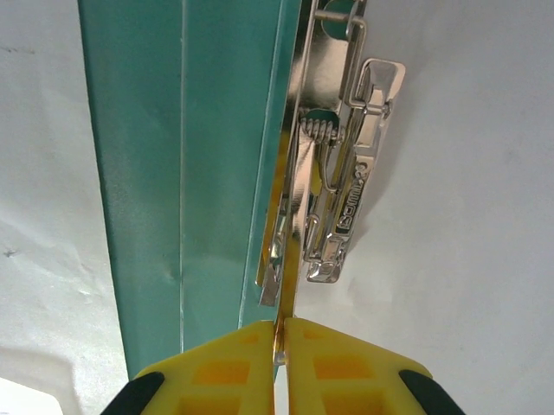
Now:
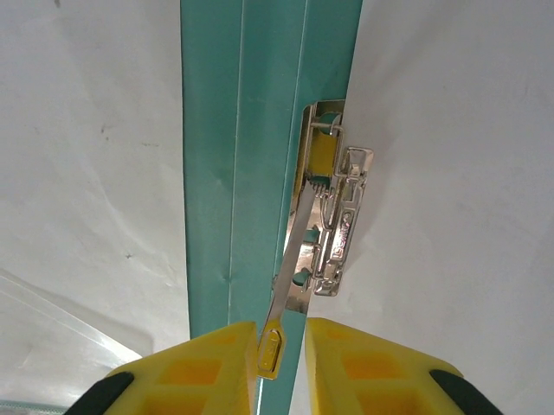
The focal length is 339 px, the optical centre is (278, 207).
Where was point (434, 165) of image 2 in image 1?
[486, 94]
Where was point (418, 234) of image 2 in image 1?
[448, 198]
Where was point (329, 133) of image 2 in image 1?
[343, 32]
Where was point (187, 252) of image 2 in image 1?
[110, 242]
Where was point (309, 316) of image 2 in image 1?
[294, 313]
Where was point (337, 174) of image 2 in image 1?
[350, 102]
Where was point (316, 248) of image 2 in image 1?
[311, 220]
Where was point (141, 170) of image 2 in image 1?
[6, 101]
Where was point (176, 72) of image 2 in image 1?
out of view
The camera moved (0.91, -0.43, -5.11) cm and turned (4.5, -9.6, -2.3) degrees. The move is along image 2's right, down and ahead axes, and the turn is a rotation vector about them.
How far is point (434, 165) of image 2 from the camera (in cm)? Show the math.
Match in image 1: (486, 94)
Lens distortion: small
Without the rotation = (486, 94) rotated by (-4.5, 9.6, 2.3) degrees = (572, 121)
Parallax in x = 572 − 434 = 138 px
Pixels from centre = 572 − 278 = 294 px
Depth = (focal length × move right − pixels from centre × move ahead) / parallax = (339 × 0.91 − 294 × (-5.11)) / 138 = (308.49 − (-1502.34)) / 138 = 1810.83 / 138 = 13.1 cm
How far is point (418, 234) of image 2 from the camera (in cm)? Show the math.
Match in image 1: (448, 198)
Lens distortion: small
Without the rotation = (448, 198) rotated by (-4.5, 9.6, 2.3) degrees = (527, 234)
Parallax in x = 527 − 418 = 109 px
Pixels from centre = 527 − 278 = 249 px
Depth = (focal length × move right − pixels from centre × move ahead) / parallax = (339 × 0.91 − 249 × (-5.11)) / 109 = (308.49 − (-1272.39)) / 109 = 1580.88 / 109 = 14.5 cm
